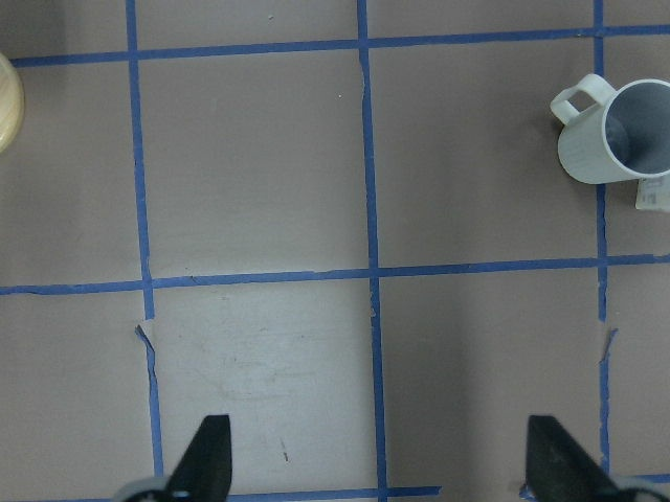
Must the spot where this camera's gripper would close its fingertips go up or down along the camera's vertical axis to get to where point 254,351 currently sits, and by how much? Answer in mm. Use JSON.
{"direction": "down", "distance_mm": 48}

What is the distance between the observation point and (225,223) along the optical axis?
0.51 meters

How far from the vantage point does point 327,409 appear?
1.707ft

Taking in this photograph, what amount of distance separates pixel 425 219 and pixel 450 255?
0.05 m

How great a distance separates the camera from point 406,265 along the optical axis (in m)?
0.51

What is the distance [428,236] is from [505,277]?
0.09m

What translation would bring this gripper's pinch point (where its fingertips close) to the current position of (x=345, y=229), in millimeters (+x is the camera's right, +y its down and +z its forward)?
(-4, -82, 351)

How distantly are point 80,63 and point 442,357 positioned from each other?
490mm

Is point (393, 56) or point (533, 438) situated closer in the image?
point (533, 438)

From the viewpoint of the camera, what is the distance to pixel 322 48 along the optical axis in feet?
1.65

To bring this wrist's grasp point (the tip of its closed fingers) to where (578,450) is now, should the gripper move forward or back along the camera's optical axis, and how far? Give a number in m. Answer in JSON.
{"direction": "back", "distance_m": 0.038}

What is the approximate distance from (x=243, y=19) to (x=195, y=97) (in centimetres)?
9.5

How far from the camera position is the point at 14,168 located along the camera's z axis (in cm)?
51.1

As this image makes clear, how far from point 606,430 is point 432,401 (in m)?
0.19

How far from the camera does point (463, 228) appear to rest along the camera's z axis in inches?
20.08

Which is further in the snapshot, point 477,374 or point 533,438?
point 477,374

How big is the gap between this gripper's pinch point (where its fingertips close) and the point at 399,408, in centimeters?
37.9

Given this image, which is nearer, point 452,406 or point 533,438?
point 533,438

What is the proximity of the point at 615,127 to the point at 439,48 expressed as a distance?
0.20 meters

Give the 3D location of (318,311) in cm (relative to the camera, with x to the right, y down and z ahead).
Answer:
(-2.0, 6.2, 51.6)

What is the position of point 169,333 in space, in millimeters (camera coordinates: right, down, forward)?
(-180, 86, 518)

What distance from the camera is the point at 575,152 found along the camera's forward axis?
1.524ft

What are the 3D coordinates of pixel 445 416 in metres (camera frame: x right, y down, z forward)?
(0.115, 0.175, 0.519)

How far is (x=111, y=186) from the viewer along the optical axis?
51.2cm

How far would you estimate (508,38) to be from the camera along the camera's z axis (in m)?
0.50
